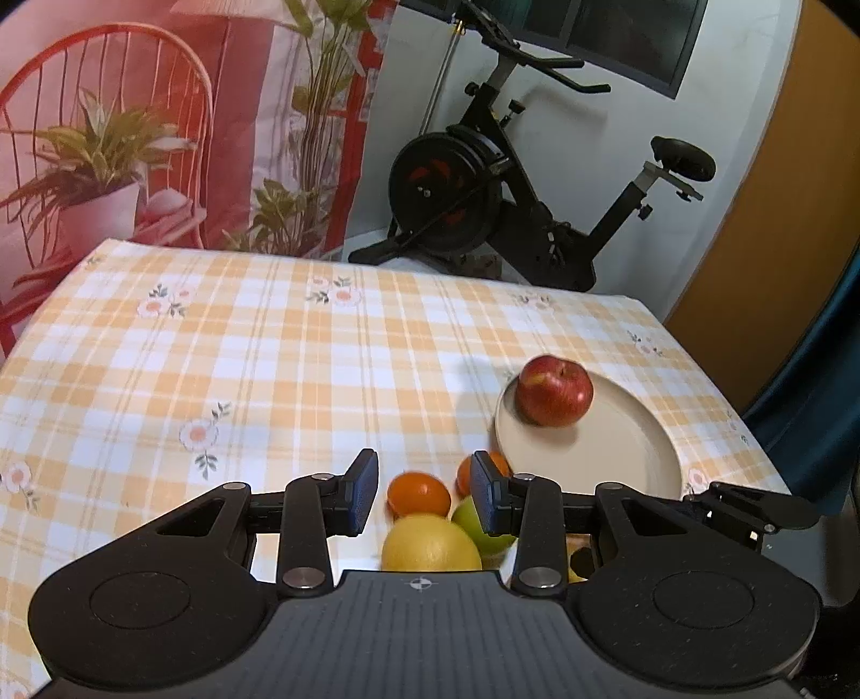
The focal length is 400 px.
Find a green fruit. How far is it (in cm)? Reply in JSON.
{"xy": [503, 544], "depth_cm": 22.9}
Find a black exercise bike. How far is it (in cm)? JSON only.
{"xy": [449, 207], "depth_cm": 133.2}
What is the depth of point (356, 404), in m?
0.325
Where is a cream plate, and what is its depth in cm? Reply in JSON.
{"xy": [619, 442], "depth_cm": 35.6}
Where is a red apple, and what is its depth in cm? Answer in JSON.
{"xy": [553, 394], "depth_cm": 31.5}
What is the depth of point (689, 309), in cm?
76.9
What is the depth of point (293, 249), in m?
0.898
